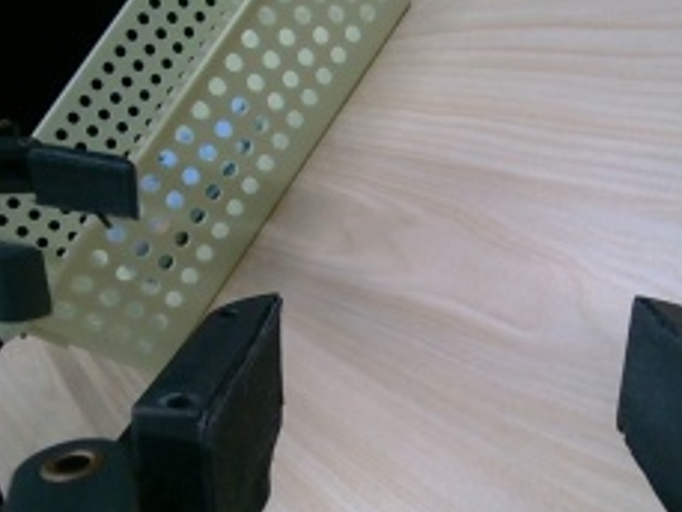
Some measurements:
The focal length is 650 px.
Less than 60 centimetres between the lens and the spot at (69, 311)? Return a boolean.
true
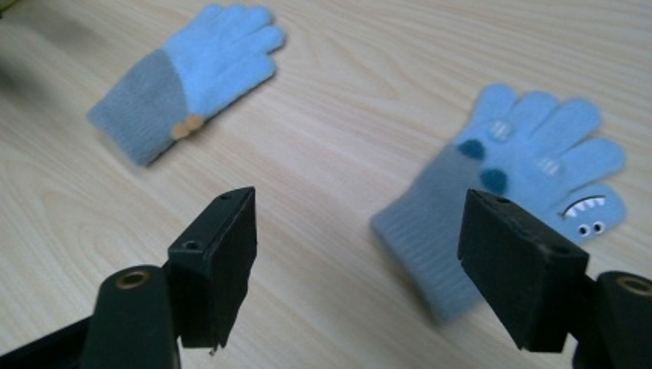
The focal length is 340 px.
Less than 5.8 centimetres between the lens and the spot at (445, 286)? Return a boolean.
false
